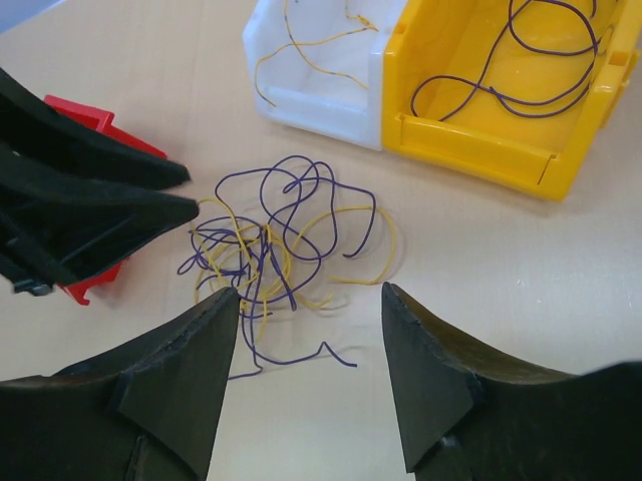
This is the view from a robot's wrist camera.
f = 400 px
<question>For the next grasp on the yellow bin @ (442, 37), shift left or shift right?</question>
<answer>right</answer>
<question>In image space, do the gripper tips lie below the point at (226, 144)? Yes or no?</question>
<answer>yes</answer>
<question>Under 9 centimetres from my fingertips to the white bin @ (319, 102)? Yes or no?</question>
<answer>no</answer>
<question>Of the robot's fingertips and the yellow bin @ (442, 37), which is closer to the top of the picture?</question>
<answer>the yellow bin @ (442, 37)</answer>
